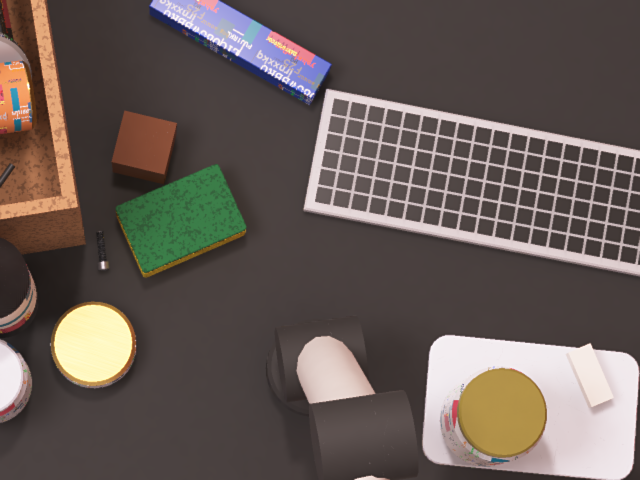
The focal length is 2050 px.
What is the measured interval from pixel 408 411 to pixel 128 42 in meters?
0.627

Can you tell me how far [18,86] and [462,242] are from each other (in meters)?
0.508

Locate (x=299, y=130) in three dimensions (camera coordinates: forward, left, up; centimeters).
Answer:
(213.7, 2.1, 11.4)

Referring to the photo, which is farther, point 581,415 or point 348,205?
point 348,205

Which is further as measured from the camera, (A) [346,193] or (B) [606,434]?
(A) [346,193]

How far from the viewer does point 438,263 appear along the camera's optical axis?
2.126 meters

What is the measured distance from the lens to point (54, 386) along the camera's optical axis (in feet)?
6.808

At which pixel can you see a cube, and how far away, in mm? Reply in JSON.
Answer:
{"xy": [144, 147], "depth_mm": 2066}

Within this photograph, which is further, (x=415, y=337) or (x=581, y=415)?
(x=415, y=337)

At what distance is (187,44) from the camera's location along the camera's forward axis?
2.142m

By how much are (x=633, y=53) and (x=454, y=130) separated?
0.708 feet

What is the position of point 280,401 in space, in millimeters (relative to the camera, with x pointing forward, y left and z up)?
(2072, 40, -163)

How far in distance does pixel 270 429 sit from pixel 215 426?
5.6 centimetres

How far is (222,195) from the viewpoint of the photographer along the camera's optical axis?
2.080 meters

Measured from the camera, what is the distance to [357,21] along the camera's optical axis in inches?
85.04

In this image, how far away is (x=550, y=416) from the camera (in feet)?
6.163

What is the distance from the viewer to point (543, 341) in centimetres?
212.1

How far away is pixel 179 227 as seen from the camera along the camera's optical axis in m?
2.072

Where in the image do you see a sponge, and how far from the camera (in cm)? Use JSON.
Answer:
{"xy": [180, 220], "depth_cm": 207.3}
